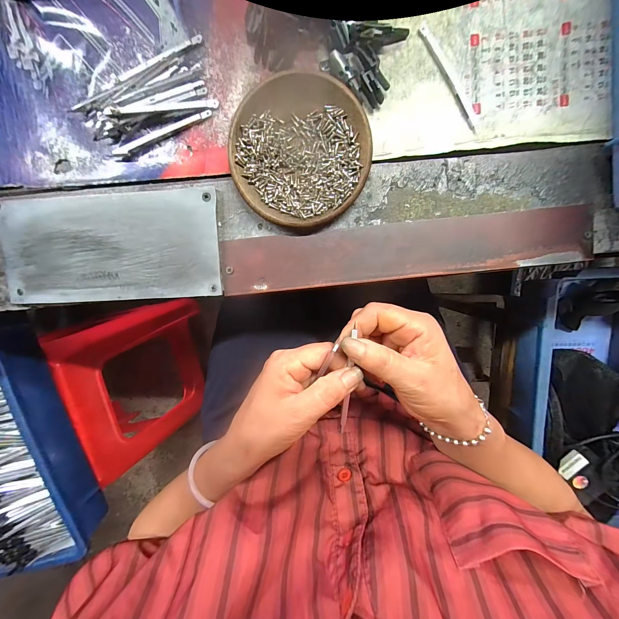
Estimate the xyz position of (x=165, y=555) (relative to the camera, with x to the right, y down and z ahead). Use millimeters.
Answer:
(-108, 184, 203)

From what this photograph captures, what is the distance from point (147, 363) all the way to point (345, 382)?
842 millimetres

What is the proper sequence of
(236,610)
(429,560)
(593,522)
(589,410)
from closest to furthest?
(236,610) → (429,560) → (593,522) → (589,410)

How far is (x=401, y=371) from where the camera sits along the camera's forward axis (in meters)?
0.194

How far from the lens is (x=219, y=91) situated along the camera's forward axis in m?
0.235

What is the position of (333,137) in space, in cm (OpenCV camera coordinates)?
(2.0, -14.4, 23.0)

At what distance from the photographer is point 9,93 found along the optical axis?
236mm

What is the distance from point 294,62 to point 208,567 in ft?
1.258

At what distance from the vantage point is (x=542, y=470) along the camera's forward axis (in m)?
0.269

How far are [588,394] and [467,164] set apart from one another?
1.385 feet

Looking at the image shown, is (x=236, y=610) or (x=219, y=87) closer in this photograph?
(x=236, y=610)

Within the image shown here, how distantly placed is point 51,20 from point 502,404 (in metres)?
0.712

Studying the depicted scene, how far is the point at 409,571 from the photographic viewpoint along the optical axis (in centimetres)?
17.2

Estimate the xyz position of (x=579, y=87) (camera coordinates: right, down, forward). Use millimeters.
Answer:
(222, -183, 229)

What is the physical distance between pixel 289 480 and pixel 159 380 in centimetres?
80.4

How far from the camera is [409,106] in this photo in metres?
0.234

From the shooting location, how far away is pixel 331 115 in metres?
0.225

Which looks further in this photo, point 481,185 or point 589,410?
point 589,410

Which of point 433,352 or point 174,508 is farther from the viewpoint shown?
point 174,508

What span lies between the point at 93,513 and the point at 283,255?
543 mm

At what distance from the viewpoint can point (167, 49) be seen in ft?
0.754

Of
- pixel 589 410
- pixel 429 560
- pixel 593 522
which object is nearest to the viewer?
pixel 429 560

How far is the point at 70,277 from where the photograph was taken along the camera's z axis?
0.811 ft
